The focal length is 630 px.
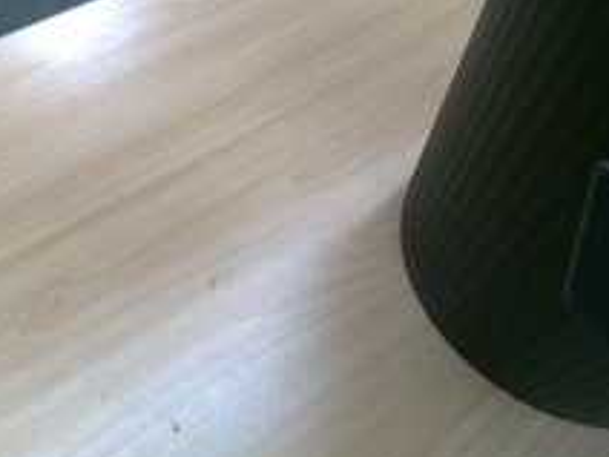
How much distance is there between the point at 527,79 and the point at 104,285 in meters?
0.229

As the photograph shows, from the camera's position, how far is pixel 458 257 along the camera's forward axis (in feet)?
0.999

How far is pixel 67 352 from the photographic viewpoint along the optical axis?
30.9cm

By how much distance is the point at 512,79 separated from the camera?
0.232m

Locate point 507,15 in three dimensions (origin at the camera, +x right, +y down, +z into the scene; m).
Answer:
(0.072, -0.076, 0.230)

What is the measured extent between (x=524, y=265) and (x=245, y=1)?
0.999 feet

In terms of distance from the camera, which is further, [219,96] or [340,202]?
[219,96]

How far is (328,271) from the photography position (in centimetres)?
35.8

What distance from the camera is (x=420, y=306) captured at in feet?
1.170

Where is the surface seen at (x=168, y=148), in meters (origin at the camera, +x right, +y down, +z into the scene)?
(-0.086, -0.051, 0.384)

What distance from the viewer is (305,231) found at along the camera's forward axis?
36.9 centimetres

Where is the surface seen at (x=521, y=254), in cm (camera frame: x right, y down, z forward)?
(8.6, 1.0, 26.4)

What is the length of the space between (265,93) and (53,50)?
0.498 feet

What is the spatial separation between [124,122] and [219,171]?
0.071m

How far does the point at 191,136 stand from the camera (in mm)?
392

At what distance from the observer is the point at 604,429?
33.9 cm

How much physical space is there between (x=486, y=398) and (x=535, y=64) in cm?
18.6

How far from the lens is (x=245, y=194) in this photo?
0.375m

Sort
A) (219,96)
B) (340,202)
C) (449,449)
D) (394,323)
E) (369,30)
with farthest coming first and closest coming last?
(369,30) > (219,96) > (340,202) > (394,323) > (449,449)

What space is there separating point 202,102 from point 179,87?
2.0 cm

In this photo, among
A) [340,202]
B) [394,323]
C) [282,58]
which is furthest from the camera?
[282,58]

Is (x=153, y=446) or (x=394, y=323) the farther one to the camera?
(x=394, y=323)
